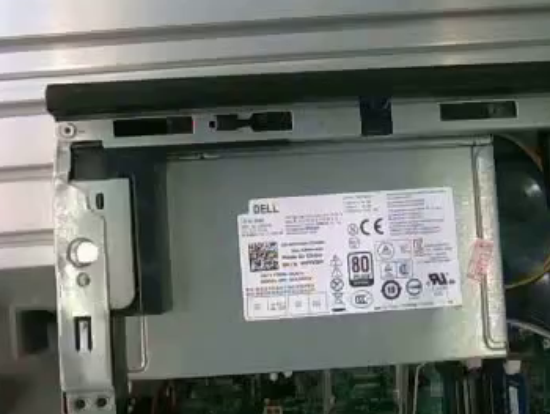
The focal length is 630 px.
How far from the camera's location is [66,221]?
0.202 meters

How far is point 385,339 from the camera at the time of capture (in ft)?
0.720

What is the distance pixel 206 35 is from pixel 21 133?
0.128 meters

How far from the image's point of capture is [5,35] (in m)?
0.382

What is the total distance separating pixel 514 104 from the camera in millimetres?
223

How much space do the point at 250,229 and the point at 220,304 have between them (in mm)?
28

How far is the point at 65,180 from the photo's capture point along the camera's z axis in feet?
0.669

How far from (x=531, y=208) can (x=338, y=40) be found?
6.14 inches

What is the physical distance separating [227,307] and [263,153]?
5.6 cm

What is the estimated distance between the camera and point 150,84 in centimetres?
21.0

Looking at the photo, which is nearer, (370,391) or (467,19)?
(370,391)

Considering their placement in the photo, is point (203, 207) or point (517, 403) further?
point (517, 403)

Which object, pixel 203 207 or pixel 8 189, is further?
pixel 8 189

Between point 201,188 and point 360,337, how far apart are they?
0.077 meters

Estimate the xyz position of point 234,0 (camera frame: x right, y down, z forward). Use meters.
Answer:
(-0.025, -0.127, 0.396)

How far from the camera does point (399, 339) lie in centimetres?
22.0

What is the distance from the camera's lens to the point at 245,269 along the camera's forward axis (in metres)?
0.218

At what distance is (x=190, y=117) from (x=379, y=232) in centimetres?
7.7

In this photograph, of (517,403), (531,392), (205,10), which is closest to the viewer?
(517,403)

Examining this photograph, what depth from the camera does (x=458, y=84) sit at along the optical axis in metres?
0.220

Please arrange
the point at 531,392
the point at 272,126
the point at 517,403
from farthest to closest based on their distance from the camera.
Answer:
1. the point at 531,392
2. the point at 517,403
3. the point at 272,126

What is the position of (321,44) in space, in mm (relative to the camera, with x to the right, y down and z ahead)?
(28, -100, 397)

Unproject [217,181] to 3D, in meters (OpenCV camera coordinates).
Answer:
(-0.020, -0.009, 0.220)
